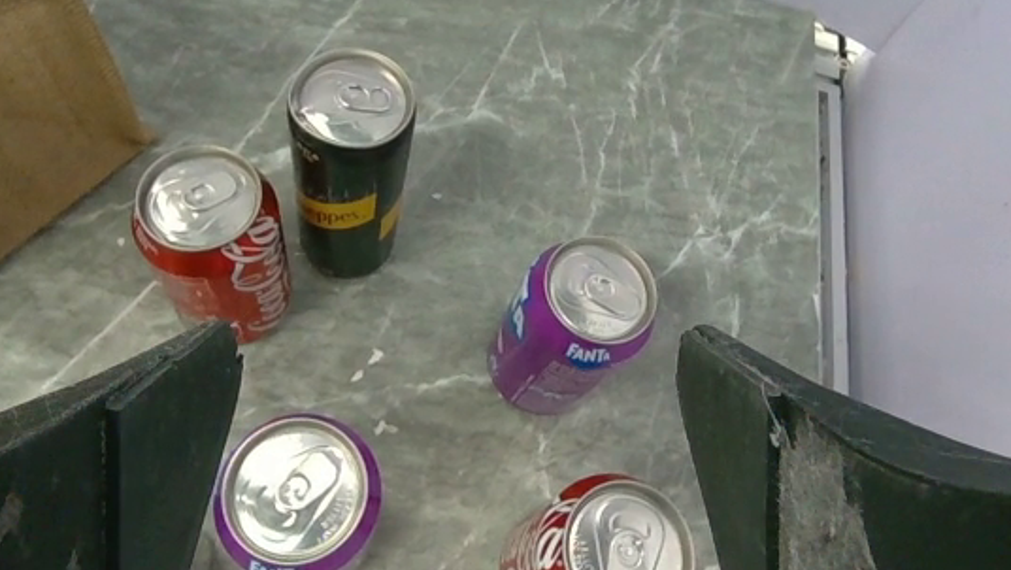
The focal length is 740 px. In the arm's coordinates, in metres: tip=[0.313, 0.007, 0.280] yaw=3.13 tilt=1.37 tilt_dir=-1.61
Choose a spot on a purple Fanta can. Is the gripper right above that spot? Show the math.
Purple Fanta can: at (581, 308)
Spot straight below the gripper: (400, 518)
Gap right in the image ≈ 0.071 m
Gap up in the image ≈ 0.078 m
Image right, in the arm's axes = (cos(yaw), sin(yaw)) = (cos(3.13), sin(3.13)) = (-1.000, 0.012)
Image up, in the arm's axes = (-sin(yaw), cos(yaw)) = (-0.012, -1.000)
Move = gap right · image right + gap up · image up = 0.071 · (-1.000, 0.012) + 0.078 · (-0.012, -1.000) = (-0.072, -0.077) m
Target = tip + move = (0.313, 0.007) + (-0.072, -0.077) = (0.241, -0.070) m
Length of the move = √((-0.072)² + (-0.077)²) = 0.105 m
Lined up (within 0.02 m)? 0.105 ≥ 0.02, so no
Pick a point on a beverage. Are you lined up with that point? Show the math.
Beverage: at (297, 502)
Spot straight below the gripper: (400, 518)
Gap right in the image ≈ -0.045 m
Gap up in the image ≈ -0.011 m (measured parallel to the ground, though from here the point appears above the landing spot)
Image right, in the arm's axes = (cos(yaw), sin(yaw)) = (cos(3.13), sin(3.13)) = (-1.000, 0.012)
Image up, in the arm's axes = (-sin(yaw), cos(yaw)) = (-0.012, -1.000)
Move = gap right · image right + gap up · image up = -0.045 · (-1.000, 0.012) + (-0.011) · (-0.012, -1.000) = (0.045, 0.010) m
Target = tip + move = (0.313, 0.007) + (0.045, 0.010) = (0.358, 0.017) m
Length of the move = √(0.045² + 0.010²) = 0.046 m
Lined up (within 0.02 m)? 0.046 ≥ 0.02, so no
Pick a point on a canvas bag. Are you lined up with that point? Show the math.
Canvas bag: at (0, 106)
Spot straight below the gripper: (400, 518)
Gap right in the image ≈ -0.212 m
Gap up in the image ≈ 0.173 m
Image right, in the arm's axes = (cos(yaw), sin(yaw)) = (cos(3.13), sin(3.13)) = (-1.000, 0.012)
Image up, in the arm's axes = (-sin(yaw), cos(yaw)) = (-0.012, -1.000)
Move = gap right · image right + gap up · image up = -0.212 · (-1.000, 0.012) + 0.173 · (-0.012, -1.000) = (0.210, -0.176) m
Target = tip + move = (0.313, 0.007) + (0.210, -0.176) = (0.523, -0.169) m
Length of the move = √(0.210² + (-0.176)²) = 0.274 m
Lined up (within 0.02 m)? 0.274 ≥ 0.02, so no
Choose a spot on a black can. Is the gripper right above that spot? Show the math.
Black can: at (351, 110)
Spot straight below the gripper: (400, 518)
Gap right in the image ≈ -0.039 m
Gap up in the image ≈ 0.149 m
Image right, in the arm's axes = (cos(yaw), sin(yaw)) = (cos(3.13), sin(3.13)) = (-1.000, 0.012)
Image up, in the arm's axes = (-sin(yaw), cos(yaw)) = (-0.012, -1.000)
Move = gap right · image right + gap up · image up = -0.039 · (-1.000, 0.012) + 0.149 · (-0.012, -1.000) = (0.037, -0.149) m
Target = tip + move = (0.313, 0.007) + (0.037, -0.149) = (0.350, -0.142) m
Length of the move = √(0.037² + (-0.149)²) = 0.154 m
Lined up (within 0.02 m)? 0.154 ≥ 0.02, so no
